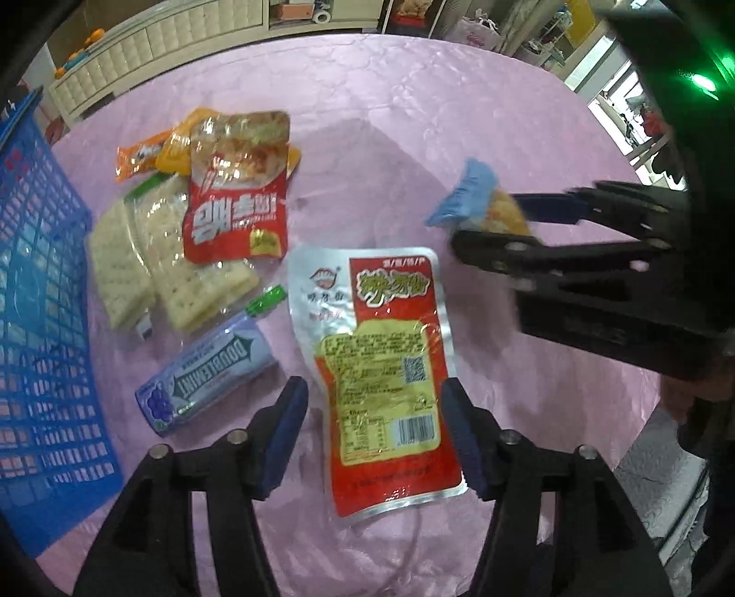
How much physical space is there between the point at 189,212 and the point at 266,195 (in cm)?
4.0

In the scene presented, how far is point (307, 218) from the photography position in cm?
12.8

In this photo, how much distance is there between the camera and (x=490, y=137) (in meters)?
0.175

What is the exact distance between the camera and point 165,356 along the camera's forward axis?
9.7cm

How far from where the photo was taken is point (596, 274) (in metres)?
0.068

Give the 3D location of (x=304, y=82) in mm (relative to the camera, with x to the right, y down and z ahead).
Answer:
(-49, -167, 156)

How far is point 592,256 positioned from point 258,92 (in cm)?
21.9

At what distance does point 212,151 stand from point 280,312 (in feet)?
0.326

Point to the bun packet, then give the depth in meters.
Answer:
(473,202), 0.121 meters

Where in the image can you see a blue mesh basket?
(37, 321)

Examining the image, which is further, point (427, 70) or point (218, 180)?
point (427, 70)

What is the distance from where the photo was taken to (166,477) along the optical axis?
5.3cm

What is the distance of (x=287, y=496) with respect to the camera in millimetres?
92

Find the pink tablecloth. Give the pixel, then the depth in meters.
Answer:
(404, 115), 0.160 meters

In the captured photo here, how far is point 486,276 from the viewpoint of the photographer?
0.453 ft

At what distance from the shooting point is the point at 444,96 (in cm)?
17.7

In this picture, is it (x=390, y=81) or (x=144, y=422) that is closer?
(x=144, y=422)

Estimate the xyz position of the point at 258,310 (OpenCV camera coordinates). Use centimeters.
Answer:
(-4.7, 0.1, 11.2)

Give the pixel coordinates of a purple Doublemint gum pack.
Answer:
[207, 372]

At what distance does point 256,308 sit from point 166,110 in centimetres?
18.4
